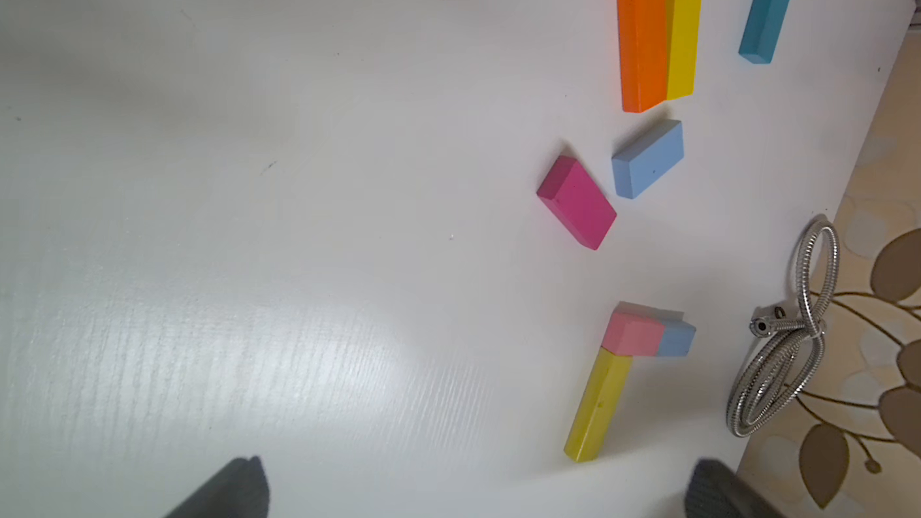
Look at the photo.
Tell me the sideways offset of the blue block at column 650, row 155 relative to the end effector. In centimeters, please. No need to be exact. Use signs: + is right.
12
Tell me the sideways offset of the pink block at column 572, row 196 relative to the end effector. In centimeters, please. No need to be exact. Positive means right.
6
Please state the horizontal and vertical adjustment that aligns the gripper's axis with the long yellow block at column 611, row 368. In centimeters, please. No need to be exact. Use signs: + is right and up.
(11, -16)
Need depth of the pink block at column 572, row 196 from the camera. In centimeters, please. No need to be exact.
27
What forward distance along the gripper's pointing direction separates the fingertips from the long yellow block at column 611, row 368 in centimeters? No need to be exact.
20
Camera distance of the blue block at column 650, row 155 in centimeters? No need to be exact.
30
